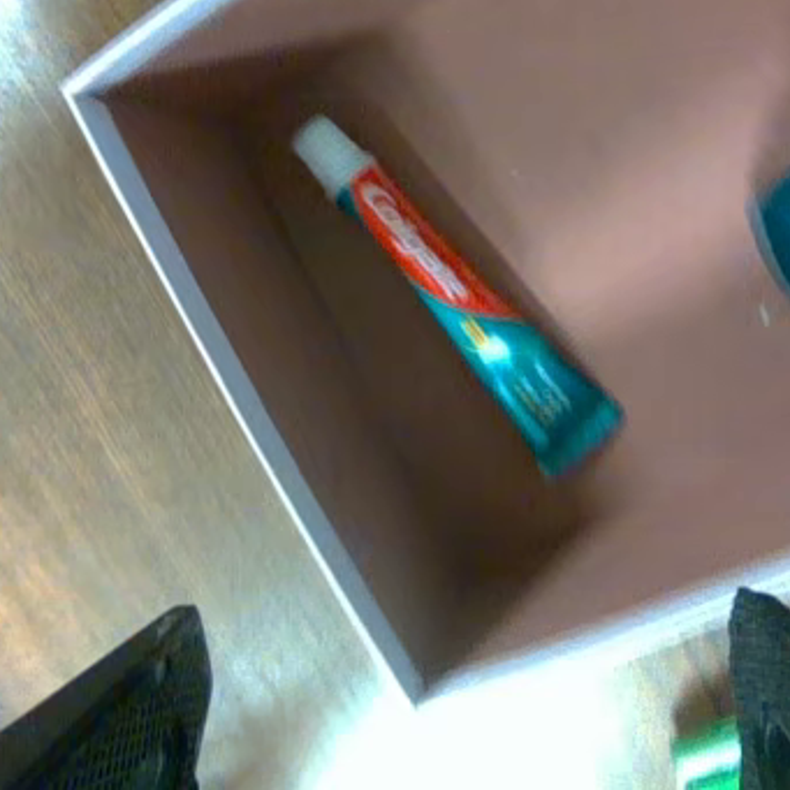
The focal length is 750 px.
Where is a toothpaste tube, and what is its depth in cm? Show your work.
Position in the image: (564, 411)
Edges: (297, 153), (592, 451)
Size in the image = √((592 - 297)² + (451 - 153)²) = 419 px
Physical size ≈ 14.8 cm
Distance from the camera = focal length × physical size / size in the image = 750 × 14.8 / 419 = 26.5 cm
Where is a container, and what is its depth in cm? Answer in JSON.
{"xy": [578, 93], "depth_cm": 25.3}
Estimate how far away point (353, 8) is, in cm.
23.7
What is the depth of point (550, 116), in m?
0.257
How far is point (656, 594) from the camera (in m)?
0.203
